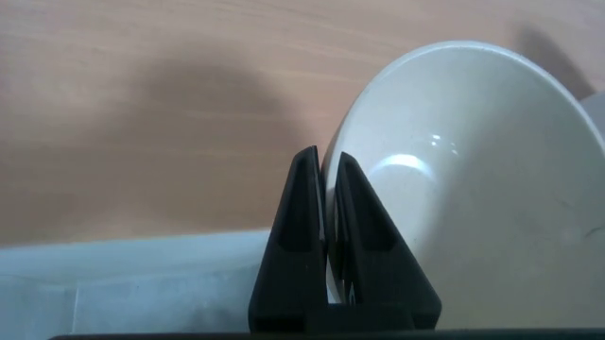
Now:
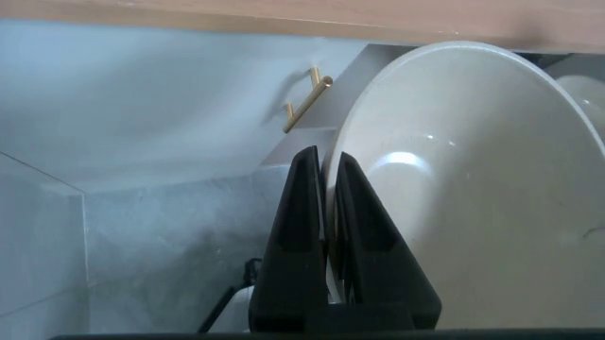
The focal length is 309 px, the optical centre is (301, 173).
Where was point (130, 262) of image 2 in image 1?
out of view
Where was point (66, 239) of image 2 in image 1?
out of view
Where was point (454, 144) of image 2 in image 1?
moved
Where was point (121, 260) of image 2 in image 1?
out of view
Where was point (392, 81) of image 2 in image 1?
moved
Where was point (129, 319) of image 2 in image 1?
out of view
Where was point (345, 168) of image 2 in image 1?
on the gripper
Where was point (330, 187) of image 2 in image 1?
on the gripper
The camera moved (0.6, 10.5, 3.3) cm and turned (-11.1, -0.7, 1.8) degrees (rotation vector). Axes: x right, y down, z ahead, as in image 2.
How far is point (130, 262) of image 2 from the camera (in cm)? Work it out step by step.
In image 1: out of view, so can't triangulate
Depth ≈ 79.3 cm
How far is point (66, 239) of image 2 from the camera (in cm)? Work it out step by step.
In image 1: out of view, so can't triangulate
Depth ≈ 66.2 cm
